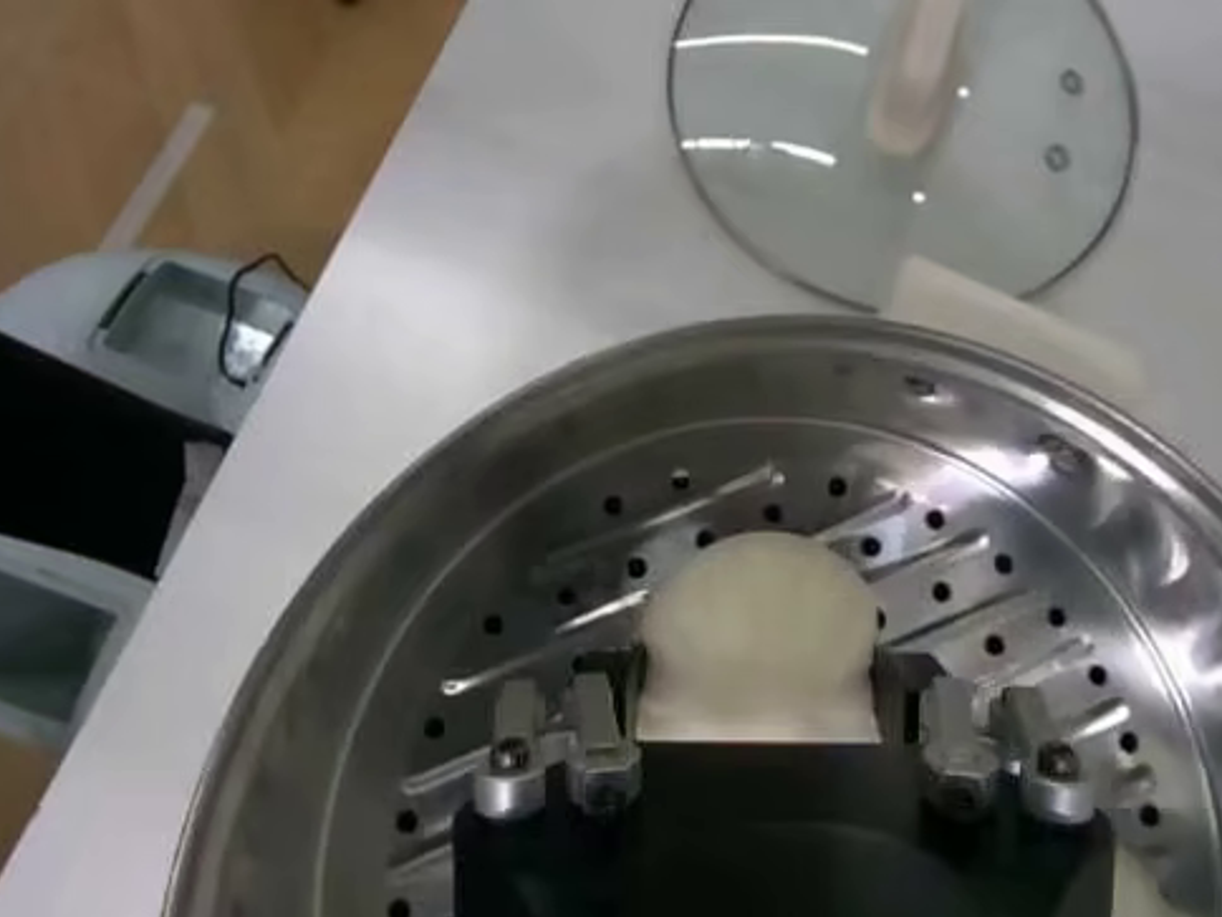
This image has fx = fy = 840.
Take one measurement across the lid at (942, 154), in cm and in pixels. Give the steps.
Real size ≈ 26.8 cm
Endpoints: (682, 154), (1132, 154)
Apparent size = 1132 - 682 = 450 px
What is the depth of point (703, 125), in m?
0.483
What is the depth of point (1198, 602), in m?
0.241
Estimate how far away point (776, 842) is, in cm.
14.0
